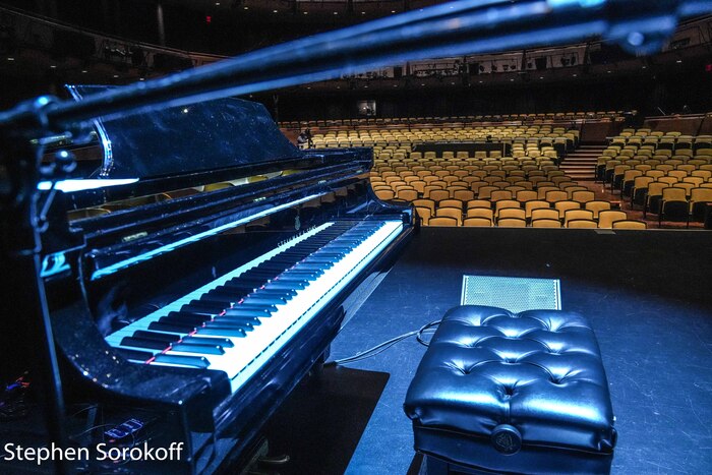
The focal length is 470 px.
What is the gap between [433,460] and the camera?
57.0 inches

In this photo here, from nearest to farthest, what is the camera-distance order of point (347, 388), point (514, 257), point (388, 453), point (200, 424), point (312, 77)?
point (312, 77) < point (200, 424) < point (388, 453) < point (347, 388) < point (514, 257)

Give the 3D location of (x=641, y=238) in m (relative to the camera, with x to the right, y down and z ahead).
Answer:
(2.27, 0.01, 3.74)

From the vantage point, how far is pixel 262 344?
1.08 meters

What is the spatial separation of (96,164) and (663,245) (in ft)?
12.9

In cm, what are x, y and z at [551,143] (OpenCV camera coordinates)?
(602, -288, 1446)

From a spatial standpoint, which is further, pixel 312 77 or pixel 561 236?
pixel 561 236

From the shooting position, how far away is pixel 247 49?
66.7ft

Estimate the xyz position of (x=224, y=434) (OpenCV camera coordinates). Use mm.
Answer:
(-245, 367, 875)

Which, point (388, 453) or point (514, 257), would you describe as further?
point (514, 257)

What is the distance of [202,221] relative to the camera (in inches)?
50.4

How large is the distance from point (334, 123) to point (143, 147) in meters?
20.7

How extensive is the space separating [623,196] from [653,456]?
8247 mm

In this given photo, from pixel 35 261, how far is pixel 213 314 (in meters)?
0.54

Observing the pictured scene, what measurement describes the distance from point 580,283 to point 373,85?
61.9 feet

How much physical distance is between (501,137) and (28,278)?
16313mm

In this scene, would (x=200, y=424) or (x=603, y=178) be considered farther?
(x=603, y=178)

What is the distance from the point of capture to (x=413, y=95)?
22.9 meters

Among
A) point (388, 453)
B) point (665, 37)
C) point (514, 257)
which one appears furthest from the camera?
point (514, 257)

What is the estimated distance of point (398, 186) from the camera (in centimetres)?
800

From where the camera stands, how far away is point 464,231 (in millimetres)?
4164

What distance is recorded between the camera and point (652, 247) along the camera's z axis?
3.55 m

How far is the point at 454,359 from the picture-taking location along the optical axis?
1.63 meters
